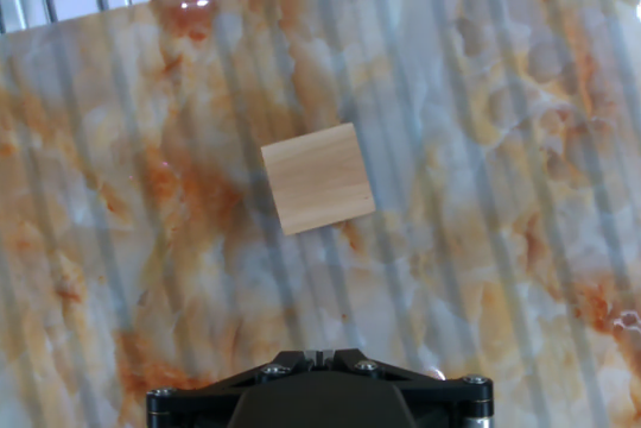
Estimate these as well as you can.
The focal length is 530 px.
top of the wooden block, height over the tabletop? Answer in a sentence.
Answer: Measured up from the tabletop, the highest point of the wooden block is at 6.0 centimetres.
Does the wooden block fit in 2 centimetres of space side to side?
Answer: no
